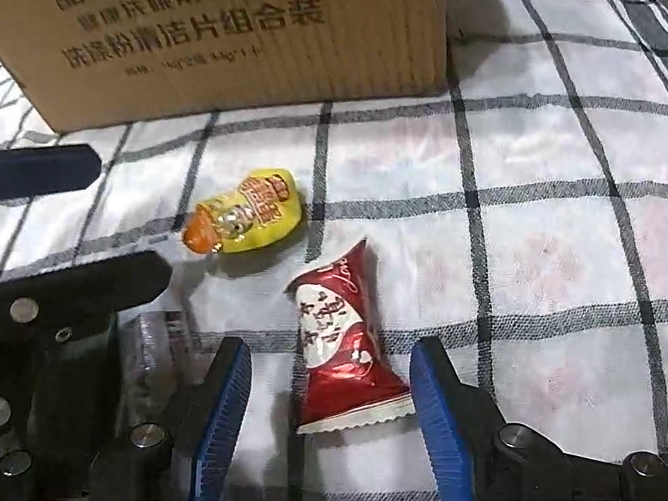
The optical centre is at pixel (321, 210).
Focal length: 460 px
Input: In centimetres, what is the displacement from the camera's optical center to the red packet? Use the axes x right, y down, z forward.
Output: (0.4, 3.5, 12.9)
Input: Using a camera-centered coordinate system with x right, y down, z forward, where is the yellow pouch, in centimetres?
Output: (-2.9, -0.2, 16.6)
